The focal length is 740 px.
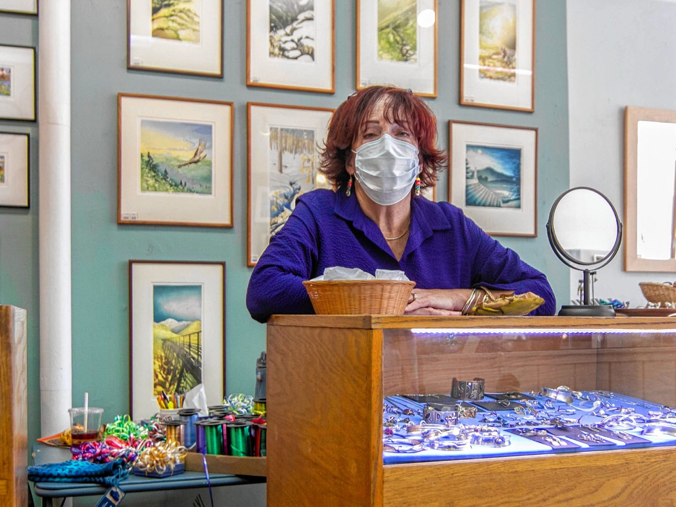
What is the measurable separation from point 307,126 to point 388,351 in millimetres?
2526

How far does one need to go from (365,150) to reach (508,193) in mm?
1875

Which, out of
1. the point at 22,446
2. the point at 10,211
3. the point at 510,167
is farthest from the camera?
the point at 510,167

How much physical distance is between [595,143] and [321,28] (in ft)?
6.61

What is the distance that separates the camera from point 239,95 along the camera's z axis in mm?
3735

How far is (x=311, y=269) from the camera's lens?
245 centimetres

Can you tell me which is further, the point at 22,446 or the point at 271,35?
the point at 271,35

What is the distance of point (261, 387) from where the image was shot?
10.2 ft

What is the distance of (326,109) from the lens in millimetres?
3848

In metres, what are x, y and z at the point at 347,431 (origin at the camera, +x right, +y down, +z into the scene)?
(0.02, 0.36, 1.49)

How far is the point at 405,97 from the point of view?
8.36ft

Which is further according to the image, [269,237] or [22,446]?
[269,237]

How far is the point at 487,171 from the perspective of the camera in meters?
4.08

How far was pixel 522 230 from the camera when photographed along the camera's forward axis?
4163 millimetres

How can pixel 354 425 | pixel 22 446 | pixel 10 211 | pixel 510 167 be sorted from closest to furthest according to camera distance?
pixel 354 425, pixel 22 446, pixel 10 211, pixel 510 167

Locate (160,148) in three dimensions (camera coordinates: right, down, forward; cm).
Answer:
(-86, -51, 363)

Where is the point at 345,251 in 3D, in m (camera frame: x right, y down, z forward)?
(0.03, -0.01, 2.45)

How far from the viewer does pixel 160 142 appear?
3633 mm

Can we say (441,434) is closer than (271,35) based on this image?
Yes

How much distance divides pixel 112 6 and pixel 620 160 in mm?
3207

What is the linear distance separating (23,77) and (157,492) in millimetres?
2019

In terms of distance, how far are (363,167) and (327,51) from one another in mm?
1587

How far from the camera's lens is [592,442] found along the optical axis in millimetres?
1634
